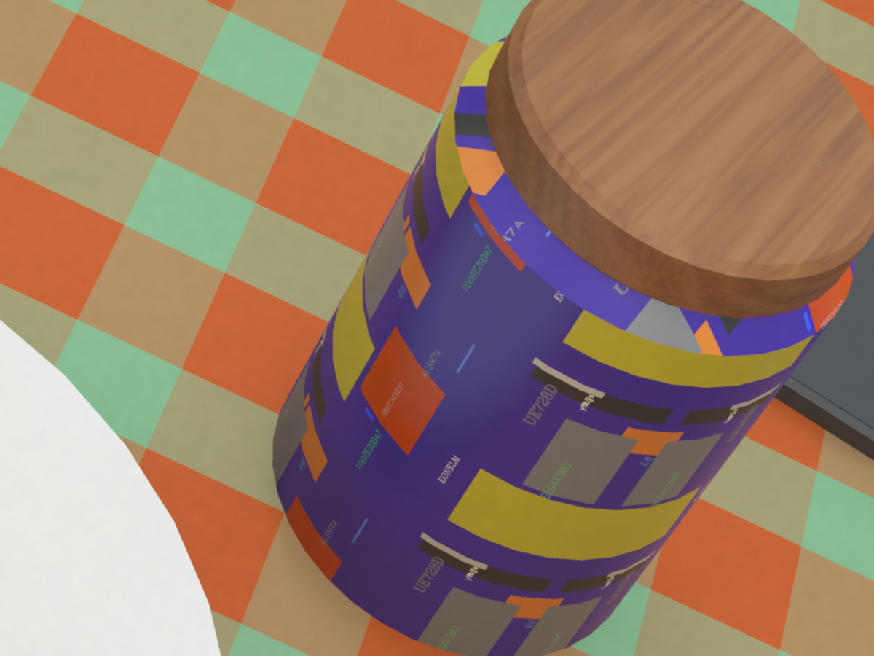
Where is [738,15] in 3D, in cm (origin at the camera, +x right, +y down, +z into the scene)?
(5.9, -6.1, 56.6)

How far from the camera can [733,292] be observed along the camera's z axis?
1.717ft

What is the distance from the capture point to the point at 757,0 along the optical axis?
31.24 inches

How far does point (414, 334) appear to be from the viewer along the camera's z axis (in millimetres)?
557

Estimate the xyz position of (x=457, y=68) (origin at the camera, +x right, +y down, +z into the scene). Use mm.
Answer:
(5, -65, 728)

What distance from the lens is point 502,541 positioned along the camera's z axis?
1.880 feet

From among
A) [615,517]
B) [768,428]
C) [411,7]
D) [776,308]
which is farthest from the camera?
[411,7]

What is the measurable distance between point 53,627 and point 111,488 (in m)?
0.031

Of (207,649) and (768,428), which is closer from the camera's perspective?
(207,649)

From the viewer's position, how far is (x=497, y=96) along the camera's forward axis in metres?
0.535

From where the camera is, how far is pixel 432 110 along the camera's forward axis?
714 mm

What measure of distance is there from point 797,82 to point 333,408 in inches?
4.49

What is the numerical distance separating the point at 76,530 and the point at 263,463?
2.50 inches

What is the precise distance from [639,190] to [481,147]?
0.034 m

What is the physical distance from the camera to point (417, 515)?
1.890 ft

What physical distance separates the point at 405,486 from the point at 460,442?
0.067 feet

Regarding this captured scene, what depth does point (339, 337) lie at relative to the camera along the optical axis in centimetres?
58.7

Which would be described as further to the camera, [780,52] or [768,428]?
[768,428]

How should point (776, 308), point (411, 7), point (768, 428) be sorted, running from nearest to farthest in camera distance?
1. point (776, 308)
2. point (768, 428)
3. point (411, 7)

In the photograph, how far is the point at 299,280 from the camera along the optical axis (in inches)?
25.99

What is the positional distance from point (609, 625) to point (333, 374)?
0.299 feet

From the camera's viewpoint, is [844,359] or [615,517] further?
[844,359]

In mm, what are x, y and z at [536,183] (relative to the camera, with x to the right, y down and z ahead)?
(18, -26, 524)
